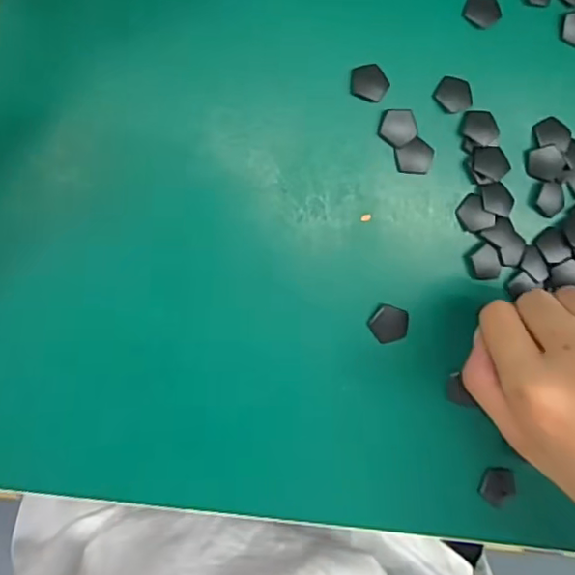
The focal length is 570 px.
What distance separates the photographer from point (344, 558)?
34.5 centimetres

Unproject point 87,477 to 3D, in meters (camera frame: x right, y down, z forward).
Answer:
(-0.090, 0.081, 0.275)

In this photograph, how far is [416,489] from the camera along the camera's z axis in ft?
1.004

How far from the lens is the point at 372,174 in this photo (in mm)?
272

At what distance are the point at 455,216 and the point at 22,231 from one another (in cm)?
20.7

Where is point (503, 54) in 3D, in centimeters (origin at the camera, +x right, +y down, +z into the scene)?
(11.2, -12.1, 27.5)

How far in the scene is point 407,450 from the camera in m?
0.305

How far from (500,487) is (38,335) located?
23.7 centimetres

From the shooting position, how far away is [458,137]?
0.279 metres

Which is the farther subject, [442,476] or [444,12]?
[442,476]

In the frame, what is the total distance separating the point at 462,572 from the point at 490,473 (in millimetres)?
201

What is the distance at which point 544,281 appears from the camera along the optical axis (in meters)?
0.294

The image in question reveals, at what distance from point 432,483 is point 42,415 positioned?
7.48 inches

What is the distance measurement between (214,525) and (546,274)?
0.223 m

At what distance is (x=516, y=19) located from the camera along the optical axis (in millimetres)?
272

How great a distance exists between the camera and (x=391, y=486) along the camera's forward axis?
12.03 inches

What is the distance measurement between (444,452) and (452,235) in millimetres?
109

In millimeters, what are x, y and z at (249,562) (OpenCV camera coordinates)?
(-19, 133, 318)

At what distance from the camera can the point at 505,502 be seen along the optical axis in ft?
1.014
